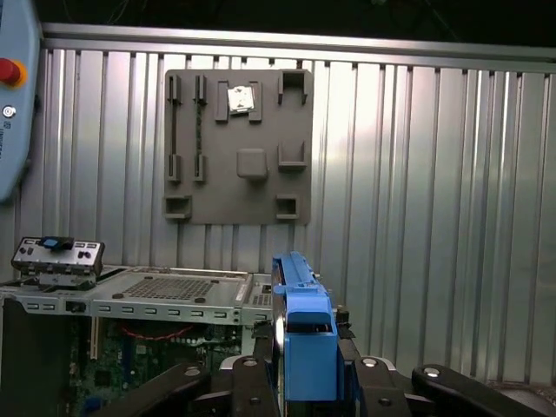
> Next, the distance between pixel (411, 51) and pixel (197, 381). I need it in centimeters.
I'd say 52.7 cm.
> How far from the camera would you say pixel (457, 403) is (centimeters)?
9.6 cm or so.
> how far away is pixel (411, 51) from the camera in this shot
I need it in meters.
About 0.490 m from the camera.
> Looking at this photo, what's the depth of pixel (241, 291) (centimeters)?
It's 38.1 cm away.
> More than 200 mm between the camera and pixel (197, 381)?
Nope
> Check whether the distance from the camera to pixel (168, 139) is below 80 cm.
Yep
